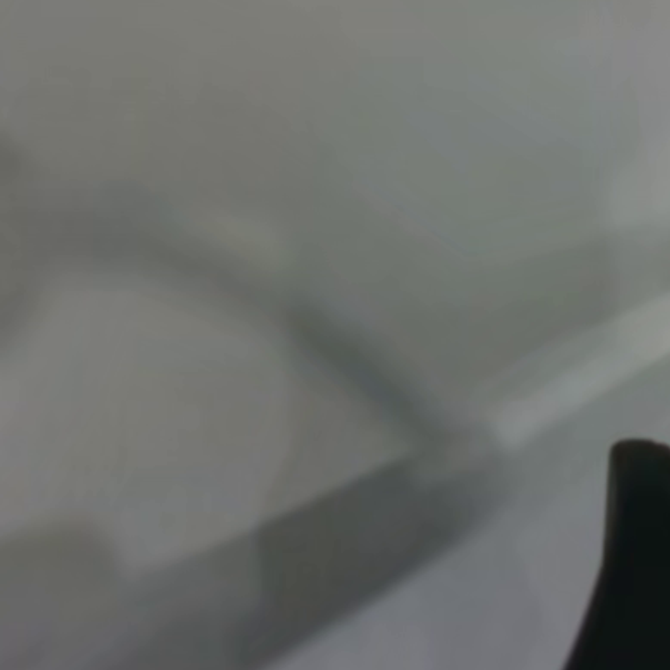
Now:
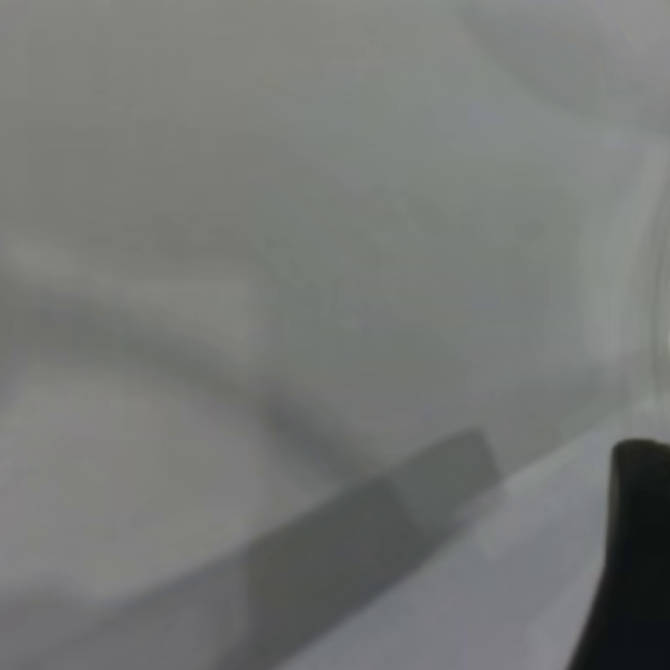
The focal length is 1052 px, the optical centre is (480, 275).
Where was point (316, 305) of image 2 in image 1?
[430, 168]
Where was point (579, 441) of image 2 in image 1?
[659, 309]
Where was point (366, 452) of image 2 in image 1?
[472, 302]
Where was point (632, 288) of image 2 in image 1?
out of view
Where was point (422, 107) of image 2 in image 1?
out of view
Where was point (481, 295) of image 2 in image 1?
[573, 169]
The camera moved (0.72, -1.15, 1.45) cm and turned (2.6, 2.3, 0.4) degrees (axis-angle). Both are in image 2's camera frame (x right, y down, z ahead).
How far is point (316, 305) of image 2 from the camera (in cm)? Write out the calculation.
Same point in image 1: (430, 168)
Lens distortion: small
Without the rotation = (430, 168) rotated by (-2.6, -2.3, -0.4) degrees = (387, 216)
Parallax in y = 216 - 305 = -89 px
Pixels from centre = 216 - 275 = -59 px
Depth = (focal length · move down - pixels from centre · move ahead) / parallax = (1052 · (-1.15) - (-59) · 1.45) / (-89) = (-1209.8 - (-85.55)) / (-89) = -1124.25 / (-89) = 12.6 cm
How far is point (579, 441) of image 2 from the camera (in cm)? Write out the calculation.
Same point in image 1: (659, 309)
Lens distortion: small
Without the rotation = (659, 309) rotated by (-2.6, -2.3, -0.4) degrees = (617, 355)
Parallax in y = 355 - 441 = -86 px
Pixels from centre = 355 - 275 = 80 px
Depth = (focal length · move down - pixels from centre · move ahead) / parallax = (1052 · (-1.15) - 80 · 1.45) / (-86) = (-1209.8 - 116) / (-86) = -1325.8 / (-86) = 15.4 cm
